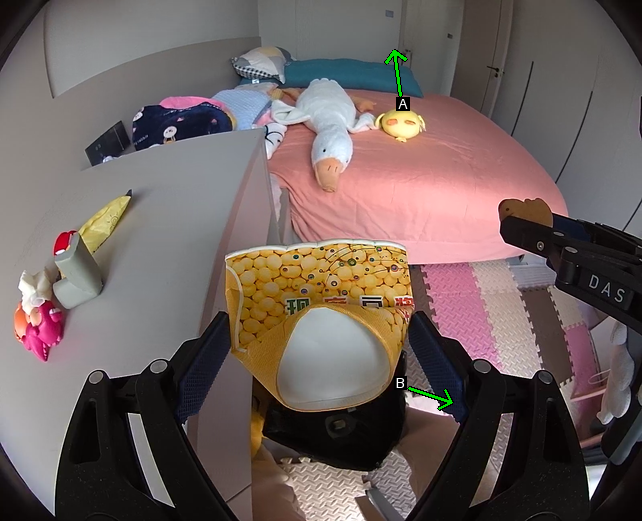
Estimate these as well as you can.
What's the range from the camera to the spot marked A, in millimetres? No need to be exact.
Estimated at 2055 mm.
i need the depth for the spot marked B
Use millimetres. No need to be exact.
Roughly 65 mm.
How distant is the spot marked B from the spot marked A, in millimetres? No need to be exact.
My estimate is 3236 mm.
